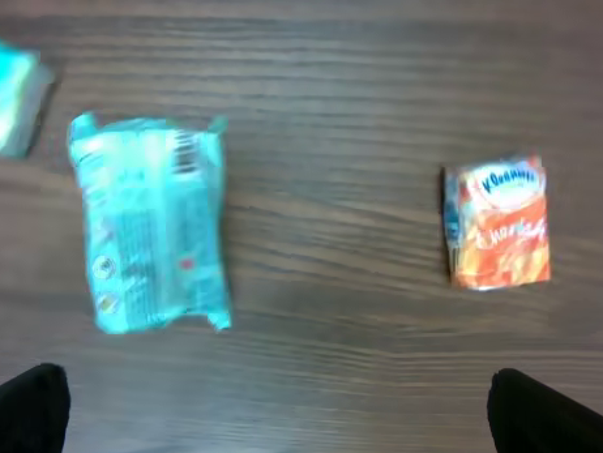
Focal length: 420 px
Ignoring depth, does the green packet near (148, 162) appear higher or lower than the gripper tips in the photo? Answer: higher
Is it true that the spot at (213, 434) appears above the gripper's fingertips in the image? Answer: no
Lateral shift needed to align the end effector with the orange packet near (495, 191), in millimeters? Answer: 117mm right
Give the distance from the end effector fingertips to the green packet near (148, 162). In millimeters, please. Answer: 156mm
